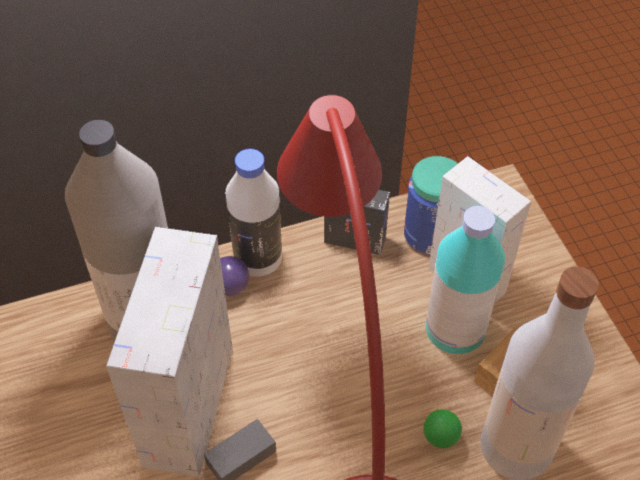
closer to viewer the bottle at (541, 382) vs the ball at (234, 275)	The bottle
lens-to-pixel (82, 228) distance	89.7cm
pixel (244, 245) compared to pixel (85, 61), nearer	Pixel (244, 245)
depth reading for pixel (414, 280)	112.7cm
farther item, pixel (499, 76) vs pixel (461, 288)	Pixel (499, 76)
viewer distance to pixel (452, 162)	108.8cm
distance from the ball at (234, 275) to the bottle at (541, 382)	39.1cm
